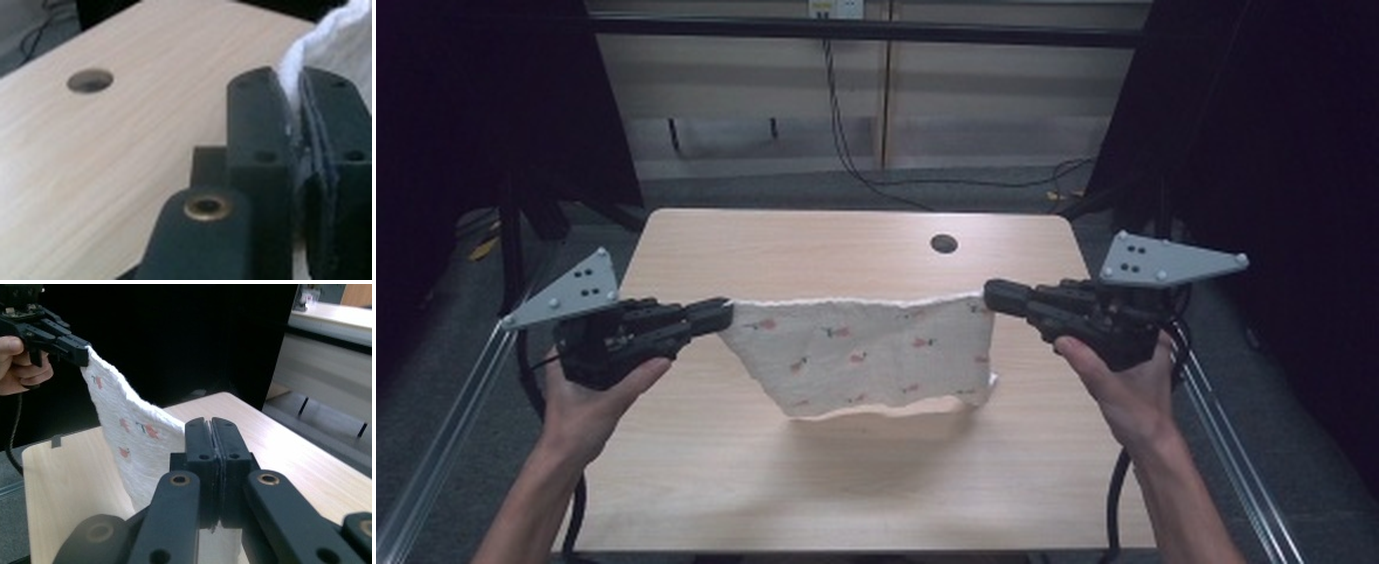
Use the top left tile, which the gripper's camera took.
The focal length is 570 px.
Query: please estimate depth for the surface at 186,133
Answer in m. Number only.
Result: 0.542
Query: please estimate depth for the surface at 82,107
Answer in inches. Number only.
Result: 22.9
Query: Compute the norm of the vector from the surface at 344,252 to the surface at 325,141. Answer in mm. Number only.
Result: 16
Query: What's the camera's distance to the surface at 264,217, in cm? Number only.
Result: 7.9
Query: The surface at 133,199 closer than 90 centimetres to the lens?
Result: yes
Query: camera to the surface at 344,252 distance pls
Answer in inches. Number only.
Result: 3.1
